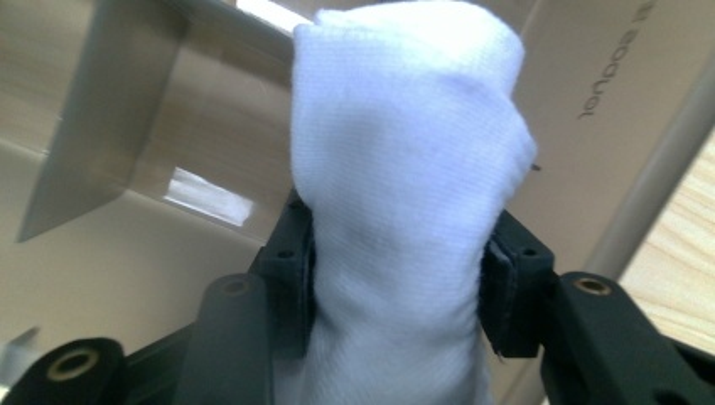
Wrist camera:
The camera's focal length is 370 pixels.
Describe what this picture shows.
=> A black two-jawed gripper holds a folded or rolled piece of white fabric above a brownish-grey box with dividers, with a light wood-grain surface at the right.
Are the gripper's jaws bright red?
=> No, the jaws are black.
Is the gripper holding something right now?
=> Yes, something is held between its jaws.
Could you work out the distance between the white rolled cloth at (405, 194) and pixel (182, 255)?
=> 8.5 cm
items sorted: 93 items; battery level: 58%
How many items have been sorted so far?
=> 93 items
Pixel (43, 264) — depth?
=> 8.8 cm
